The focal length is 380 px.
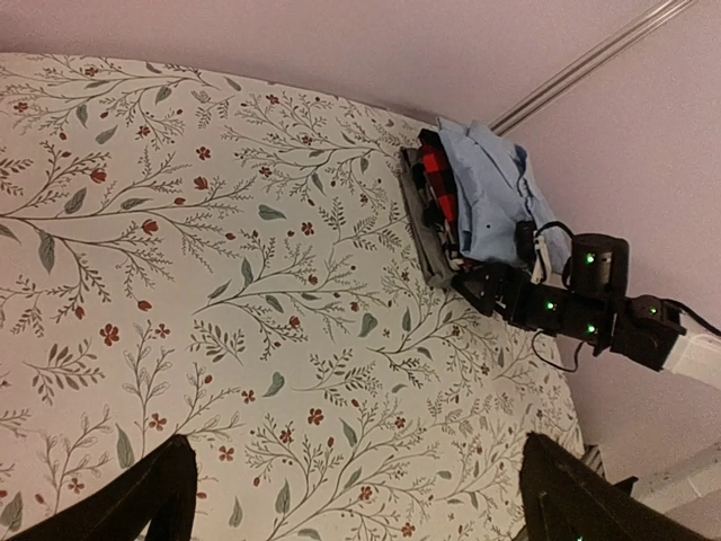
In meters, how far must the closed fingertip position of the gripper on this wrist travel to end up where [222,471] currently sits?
0.240

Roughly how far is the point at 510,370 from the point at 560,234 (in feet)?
0.735

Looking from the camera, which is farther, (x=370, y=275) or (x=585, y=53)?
(x=585, y=53)

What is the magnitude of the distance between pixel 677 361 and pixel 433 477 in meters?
0.307

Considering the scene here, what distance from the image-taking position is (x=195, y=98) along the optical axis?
39.7 cm

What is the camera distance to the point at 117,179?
30.8cm

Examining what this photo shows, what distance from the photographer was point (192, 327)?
0.306m

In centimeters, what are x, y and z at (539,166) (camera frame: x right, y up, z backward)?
(38.7, 21.1, -73.7)

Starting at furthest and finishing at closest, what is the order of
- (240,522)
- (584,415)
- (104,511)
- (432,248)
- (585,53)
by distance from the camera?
(584,415), (585,53), (432,248), (240,522), (104,511)

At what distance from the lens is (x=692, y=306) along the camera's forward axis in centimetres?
50.1

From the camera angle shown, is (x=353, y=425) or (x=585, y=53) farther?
(x=585, y=53)

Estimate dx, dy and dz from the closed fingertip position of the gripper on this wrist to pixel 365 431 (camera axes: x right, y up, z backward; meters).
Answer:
(0.008, -0.116, -0.272)

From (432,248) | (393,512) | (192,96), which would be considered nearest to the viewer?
(393,512)

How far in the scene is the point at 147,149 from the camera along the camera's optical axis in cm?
33.7

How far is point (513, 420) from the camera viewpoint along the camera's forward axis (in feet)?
1.670

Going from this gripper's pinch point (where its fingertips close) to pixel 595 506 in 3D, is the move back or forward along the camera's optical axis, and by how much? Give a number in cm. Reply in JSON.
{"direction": "back", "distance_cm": 3.8}

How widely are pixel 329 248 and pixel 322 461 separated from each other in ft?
0.746

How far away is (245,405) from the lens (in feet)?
1.007

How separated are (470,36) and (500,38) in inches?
2.45

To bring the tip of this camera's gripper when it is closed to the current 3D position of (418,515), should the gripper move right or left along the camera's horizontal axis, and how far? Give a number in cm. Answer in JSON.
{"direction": "right", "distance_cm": 6.7}

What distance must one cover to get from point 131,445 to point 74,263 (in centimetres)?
15.5

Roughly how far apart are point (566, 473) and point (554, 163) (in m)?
0.780

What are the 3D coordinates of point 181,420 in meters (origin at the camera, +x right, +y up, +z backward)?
(-0.141, -0.125, -0.270)

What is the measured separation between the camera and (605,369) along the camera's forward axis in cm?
63.9

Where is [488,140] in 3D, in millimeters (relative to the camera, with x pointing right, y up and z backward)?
(195, 186, -529)

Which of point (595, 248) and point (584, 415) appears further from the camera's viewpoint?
point (584, 415)

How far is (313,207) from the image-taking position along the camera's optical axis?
0.440 meters
